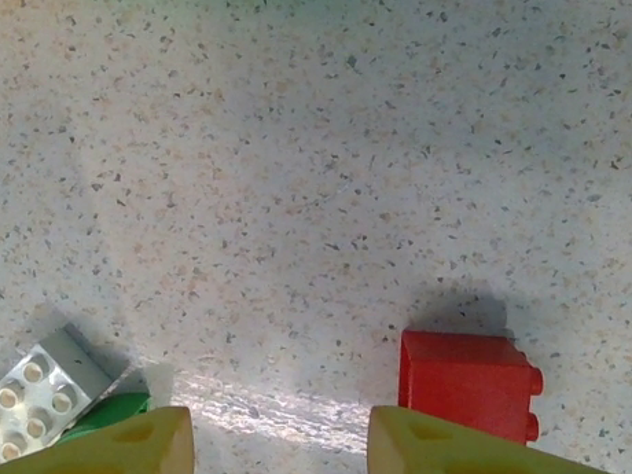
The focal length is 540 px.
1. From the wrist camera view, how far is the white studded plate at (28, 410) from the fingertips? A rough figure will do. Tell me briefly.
16 cm away.
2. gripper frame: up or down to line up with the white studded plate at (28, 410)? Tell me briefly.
Shift down.
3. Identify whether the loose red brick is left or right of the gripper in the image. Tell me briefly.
It's right for the loose red brick.
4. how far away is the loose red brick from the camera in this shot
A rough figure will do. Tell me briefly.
Close to 17 cm.
